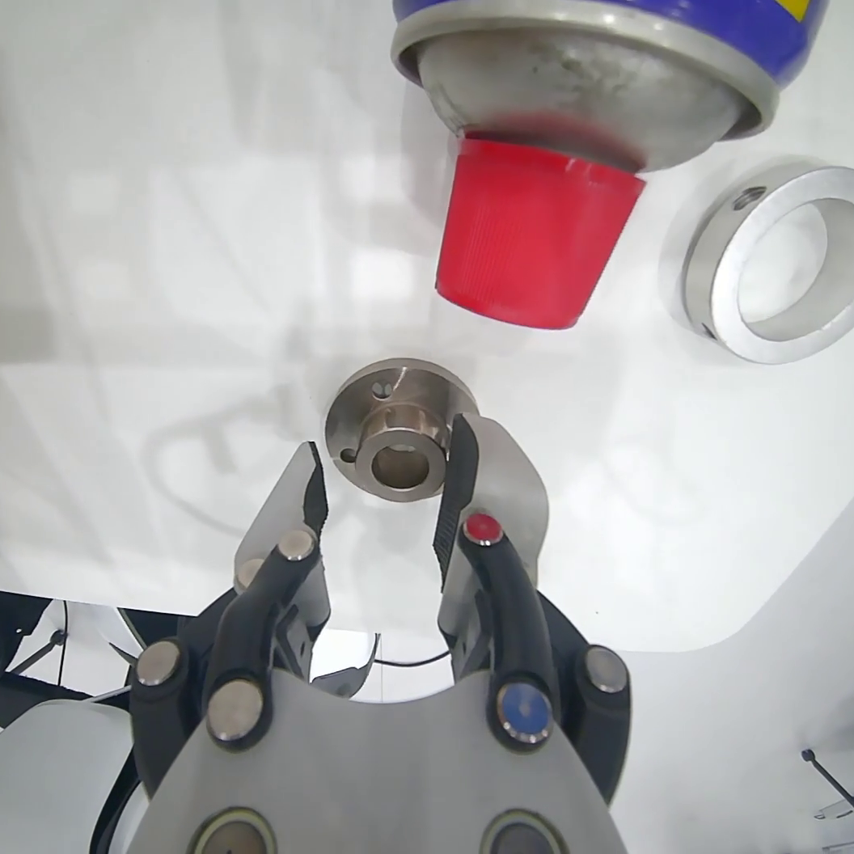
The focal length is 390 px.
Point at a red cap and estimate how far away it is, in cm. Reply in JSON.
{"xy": [534, 221], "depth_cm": 6.5}
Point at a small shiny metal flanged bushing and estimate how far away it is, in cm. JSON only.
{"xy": [391, 416], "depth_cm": 12.3}
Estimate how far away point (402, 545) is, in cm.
18.6
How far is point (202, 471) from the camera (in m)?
0.17
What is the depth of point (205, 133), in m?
0.10
